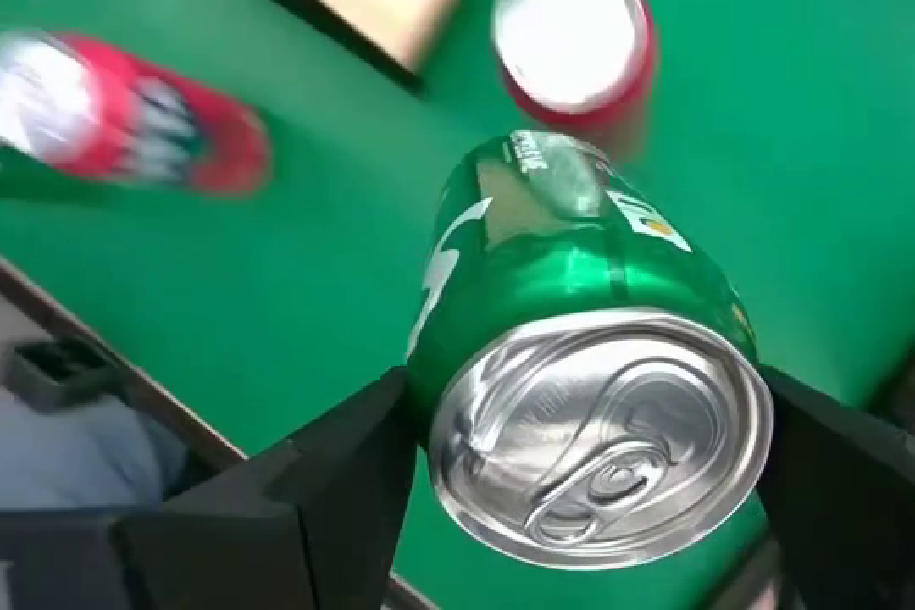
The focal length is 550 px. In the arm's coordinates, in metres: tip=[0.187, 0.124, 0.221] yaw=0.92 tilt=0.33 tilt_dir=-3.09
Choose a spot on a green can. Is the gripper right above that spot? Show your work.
Green can: at (576, 290)
Going straight down, the gripper lands at: (591, 398)
Error right in the image: about 0.001 m
Error up in the image: about 0.023 m
Image right, in the arm's axes = (cos(yaw), sin(yaw)) = (cos(0.92), sin(0.92)) = (0.606, 0.796)
Image up, in the arm's axes = (-sin(yaw), cos(yaw)) = (-0.796, 0.606)
Move = error right * image right + error up * image up = 0.001 * (0.606, 0.796) + 0.023 * (-0.796, 0.606) = (-0.018, 0.015) m
Target = tip + move = (0.187, 0.124) + (-0.018, 0.015) = (0.169, 0.139) m
Length of the move = sqrt((-0.018)^2 + 0.015^2) = 0.023 m
Lined up (within 0.02 m)? 0.023 >= 0.02, so no
